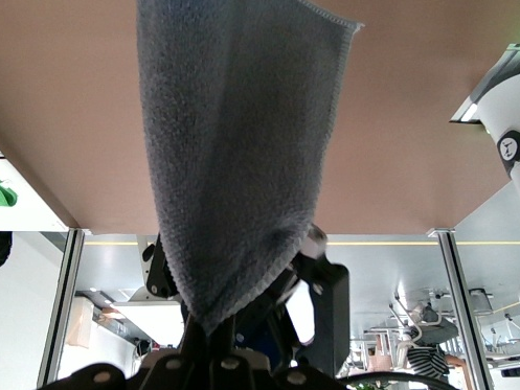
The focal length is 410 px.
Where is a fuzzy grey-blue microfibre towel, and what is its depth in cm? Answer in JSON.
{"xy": [242, 59], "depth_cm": 15.7}
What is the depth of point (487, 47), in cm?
62.2
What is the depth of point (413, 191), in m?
1.034
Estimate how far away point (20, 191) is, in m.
1.016
